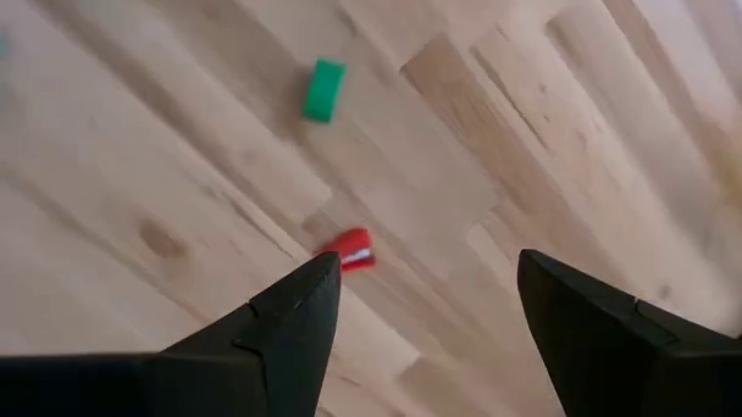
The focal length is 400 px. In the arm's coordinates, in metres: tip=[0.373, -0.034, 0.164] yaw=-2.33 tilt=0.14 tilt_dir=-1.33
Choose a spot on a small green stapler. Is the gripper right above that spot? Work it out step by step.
Small green stapler: pixel (324, 89)
Spot straight below the gripper: (394, 167)
Offset right in the image ≈ -0.045 m
Offset up in the image ≈ 0.051 m
Image right, in the arm's axes = (cos(yaw), sin(yaw)) = (cos(-2.33), sin(-2.33)) = (-0.688, -0.725)
Image up, in the arm's axes = (-sin(yaw), cos(yaw)) = (0.725, -0.688)
Move = offset right × image right + offset up × image up = -0.045 × (-0.688, -0.725) + 0.051 × (0.725, -0.688) = (0.068, -0.002) m
New position = tip + move = (0.373, -0.034) + (0.068, -0.002) = (0.441, -0.036) m
Length of the move = √(0.068² + (-0.002)²) = 0.068 m
Lined up (within 0.02 m)? 0.068 ≥ 0.02, so no
